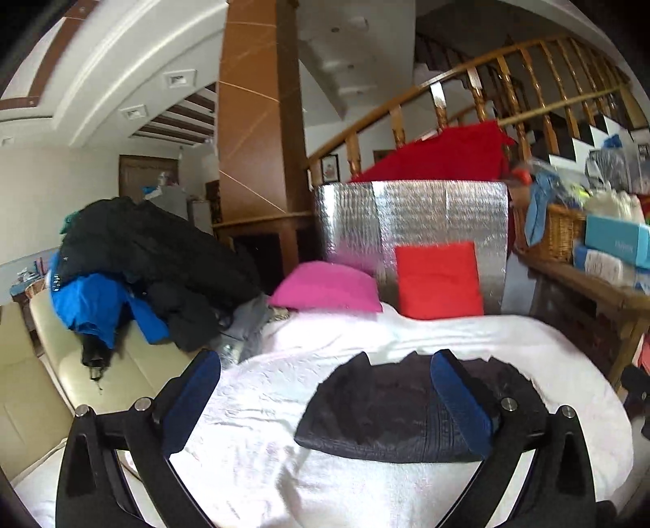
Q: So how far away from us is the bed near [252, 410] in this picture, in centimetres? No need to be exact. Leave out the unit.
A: 53
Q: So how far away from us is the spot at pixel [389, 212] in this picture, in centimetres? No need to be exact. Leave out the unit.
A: 117
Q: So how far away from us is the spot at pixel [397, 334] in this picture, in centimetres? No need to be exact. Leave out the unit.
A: 81
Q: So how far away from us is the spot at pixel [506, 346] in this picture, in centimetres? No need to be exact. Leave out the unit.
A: 61
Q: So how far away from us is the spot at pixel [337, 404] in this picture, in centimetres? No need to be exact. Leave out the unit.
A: 46
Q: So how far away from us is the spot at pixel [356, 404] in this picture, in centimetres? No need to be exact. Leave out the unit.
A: 46
